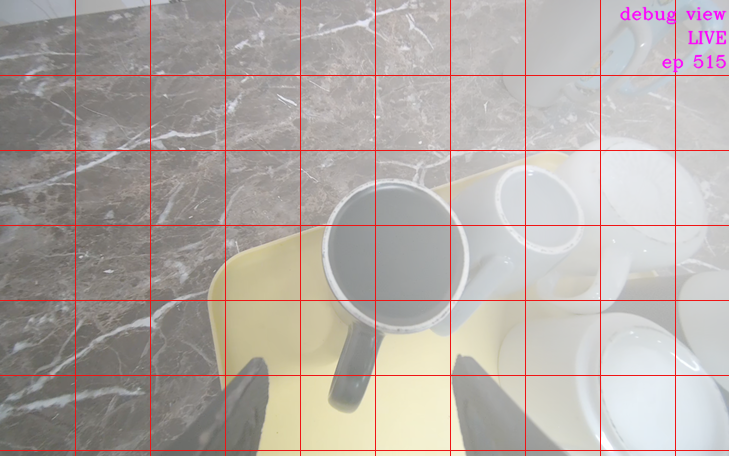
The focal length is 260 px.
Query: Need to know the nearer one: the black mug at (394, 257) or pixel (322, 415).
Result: The black mug at (394, 257)
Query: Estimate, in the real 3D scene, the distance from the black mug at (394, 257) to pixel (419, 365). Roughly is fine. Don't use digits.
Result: Twelve centimetres
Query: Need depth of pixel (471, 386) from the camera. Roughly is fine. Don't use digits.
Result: Eight centimetres
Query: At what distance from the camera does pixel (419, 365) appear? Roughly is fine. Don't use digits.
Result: Twenty-one centimetres
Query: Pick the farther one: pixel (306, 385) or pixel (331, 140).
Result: Pixel (331, 140)
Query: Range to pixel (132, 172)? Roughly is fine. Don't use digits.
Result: Twenty-five centimetres
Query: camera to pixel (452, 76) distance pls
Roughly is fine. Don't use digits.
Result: Thirty-two centimetres
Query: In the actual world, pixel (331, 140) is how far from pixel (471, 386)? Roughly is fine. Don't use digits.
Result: Twenty-five centimetres
